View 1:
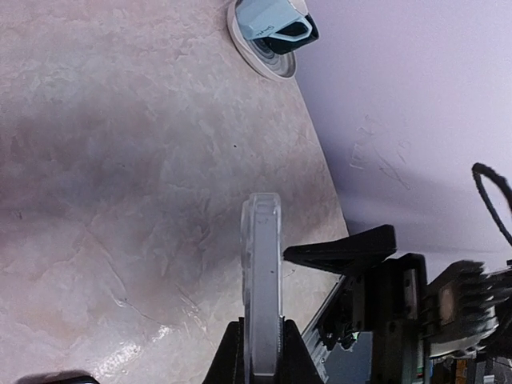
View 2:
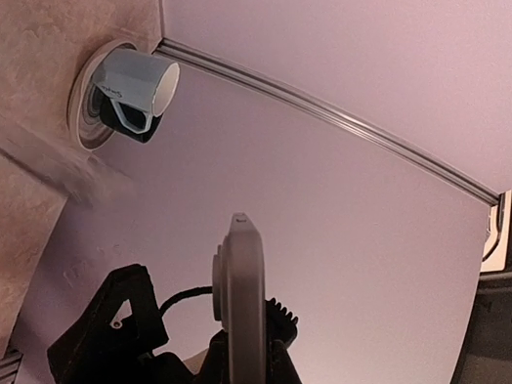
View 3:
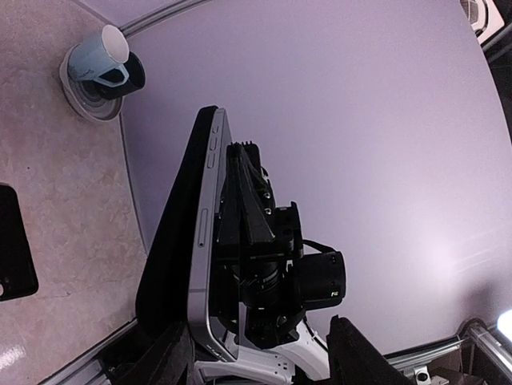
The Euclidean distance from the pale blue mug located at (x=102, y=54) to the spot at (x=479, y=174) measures 82 centimeters.
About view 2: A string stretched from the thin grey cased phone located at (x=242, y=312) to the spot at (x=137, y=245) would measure 60 centimeters.
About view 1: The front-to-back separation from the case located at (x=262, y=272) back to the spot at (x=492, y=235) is 41 centimeters.
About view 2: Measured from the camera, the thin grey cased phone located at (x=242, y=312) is 7 centimeters away.
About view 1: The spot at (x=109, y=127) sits 24 centimeters from the camera.
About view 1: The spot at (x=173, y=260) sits 27 centimeters from the camera.
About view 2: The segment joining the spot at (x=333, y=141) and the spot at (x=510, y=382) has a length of 286 centimeters.
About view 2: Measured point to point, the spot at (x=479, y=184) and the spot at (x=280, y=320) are 82 centimeters apart.
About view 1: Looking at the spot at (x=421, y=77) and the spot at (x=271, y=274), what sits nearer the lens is the spot at (x=271, y=274).
